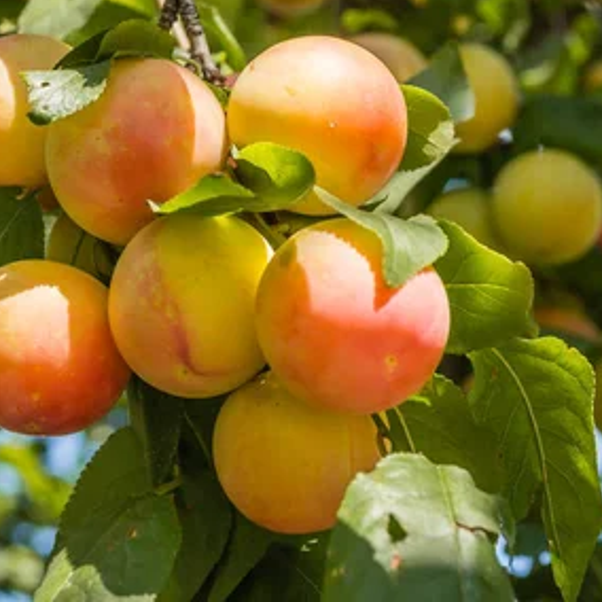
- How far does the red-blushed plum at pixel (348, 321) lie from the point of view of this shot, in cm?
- 36.3 cm
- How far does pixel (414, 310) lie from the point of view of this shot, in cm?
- 36.6 cm
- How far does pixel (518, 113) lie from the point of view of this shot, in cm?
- 58.6 cm
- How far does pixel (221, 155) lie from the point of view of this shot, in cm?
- 39.3 cm
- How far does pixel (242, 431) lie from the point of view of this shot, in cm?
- 38.4 cm
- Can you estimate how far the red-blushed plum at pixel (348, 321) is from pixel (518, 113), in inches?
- 9.5 in
